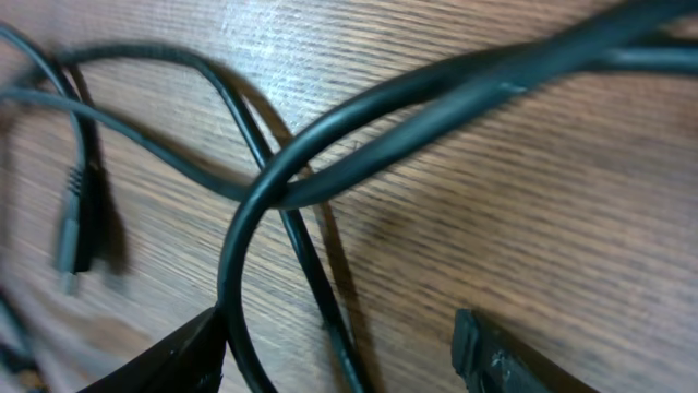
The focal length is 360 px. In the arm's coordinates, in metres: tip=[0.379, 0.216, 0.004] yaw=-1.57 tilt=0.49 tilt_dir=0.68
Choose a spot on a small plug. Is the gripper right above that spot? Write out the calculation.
Small plug: pixel (79, 230)
Going straight down, the gripper lands at: (362, 304)
Gap right in the picture: about -0.116 m
Gap up in the picture: about 0.018 m
Picture right, in the arm's axes = (cos(yaw), sin(yaw)) = (cos(-1.57), sin(-1.57)) = (0.001, -1.000)
Picture up, in the arm's axes = (-sin(yaw), cos(yaw)) = (1.000, 0.001)
Move = gap right * picture right + gap up * picture up = -0.116 * (0.001, -1.000) + 0.018 * (1.000, 0.001) = (0.018, 0.116) m
New position = tip + move = (0.379, 0.216) + (0.018, 0.116) = (0.397, 0.332) m
Distance to move = sqrt(0.018^2 + 0.116^2) = 0.117 m
Lined up (within 0.02 m)? 0.117 >= 0.02, so no
